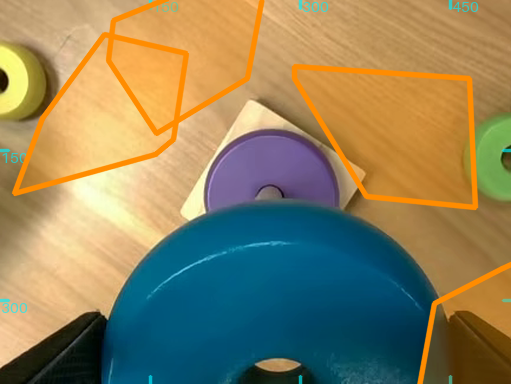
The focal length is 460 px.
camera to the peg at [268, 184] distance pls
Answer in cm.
25.8 centimeters.

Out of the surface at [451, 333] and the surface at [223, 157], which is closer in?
The surface at [451, 333].

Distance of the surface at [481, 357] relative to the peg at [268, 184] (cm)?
19.0 centimeters.

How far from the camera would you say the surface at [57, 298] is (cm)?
32.3 centimeters.

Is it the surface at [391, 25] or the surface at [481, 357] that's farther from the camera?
The surface at [391, 25].

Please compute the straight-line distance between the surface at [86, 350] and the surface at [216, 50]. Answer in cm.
23.9 centimeters.

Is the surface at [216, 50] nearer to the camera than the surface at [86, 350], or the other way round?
The surface at [86, 350].

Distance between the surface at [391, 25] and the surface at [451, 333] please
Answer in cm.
23.5 centimeters.

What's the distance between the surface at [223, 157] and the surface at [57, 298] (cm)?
16.3 centimeters.

